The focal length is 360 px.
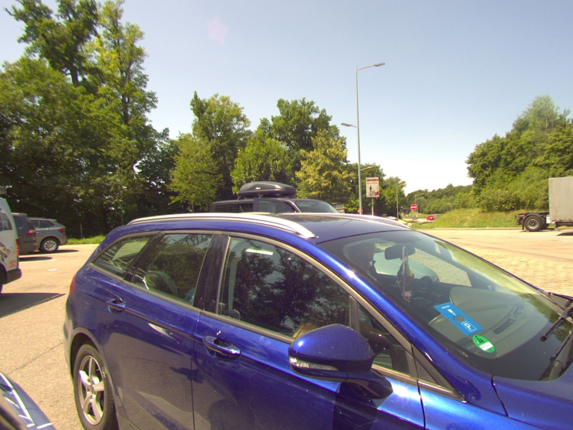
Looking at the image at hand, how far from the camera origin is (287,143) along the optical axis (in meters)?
72.4

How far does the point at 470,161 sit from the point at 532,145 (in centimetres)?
733

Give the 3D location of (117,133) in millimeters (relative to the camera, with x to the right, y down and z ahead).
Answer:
(-13931, -6584, 30928)

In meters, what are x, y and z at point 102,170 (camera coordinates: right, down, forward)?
(-13.38, -3.20, 27.36)

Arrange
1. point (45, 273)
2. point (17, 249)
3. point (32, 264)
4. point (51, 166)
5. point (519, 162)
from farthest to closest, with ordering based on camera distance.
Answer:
point (519, 162) > point (51, 166) > point (32, 264) > point (45, 273) > point (17, 249)

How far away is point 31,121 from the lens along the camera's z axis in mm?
28064

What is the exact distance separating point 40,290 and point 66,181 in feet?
66.7

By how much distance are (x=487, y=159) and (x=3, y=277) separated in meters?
49.2

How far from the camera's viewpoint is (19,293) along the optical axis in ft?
25.1

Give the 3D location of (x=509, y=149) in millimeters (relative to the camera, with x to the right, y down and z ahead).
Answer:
(27786, -7867, 43855)

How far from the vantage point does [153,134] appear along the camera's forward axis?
144 ft

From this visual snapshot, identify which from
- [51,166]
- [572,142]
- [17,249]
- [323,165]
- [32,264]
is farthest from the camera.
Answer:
[572,142]

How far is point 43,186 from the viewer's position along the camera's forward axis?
24.7 metres

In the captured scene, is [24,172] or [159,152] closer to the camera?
[24,172]

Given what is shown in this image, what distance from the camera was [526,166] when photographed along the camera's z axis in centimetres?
4959

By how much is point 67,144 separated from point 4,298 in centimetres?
2474

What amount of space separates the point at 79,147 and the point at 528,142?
164ft

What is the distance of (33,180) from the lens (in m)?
25.1

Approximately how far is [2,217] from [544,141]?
52.6m

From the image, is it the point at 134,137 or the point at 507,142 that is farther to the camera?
the point at 507,142

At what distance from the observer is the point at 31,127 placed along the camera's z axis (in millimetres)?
26032

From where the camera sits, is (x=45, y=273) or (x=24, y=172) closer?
(x=45, y=273)

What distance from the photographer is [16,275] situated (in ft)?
24.0
